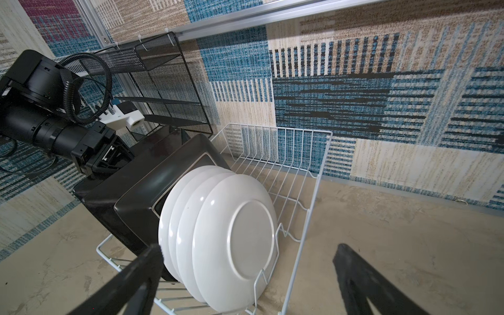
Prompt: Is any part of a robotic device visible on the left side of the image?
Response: Yes, it is visible.

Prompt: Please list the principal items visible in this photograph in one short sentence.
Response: The photograph shows white plates, dark rectangular items, a white wire rack, a black wire rack, part of a black robotic device, and a patterned wall.

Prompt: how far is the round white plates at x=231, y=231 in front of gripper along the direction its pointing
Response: 121 mm

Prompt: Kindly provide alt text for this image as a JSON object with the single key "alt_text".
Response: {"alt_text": "White plates and dark rectangular items standing in a white wire rack on a beige surface, with a patterned wall behind."}

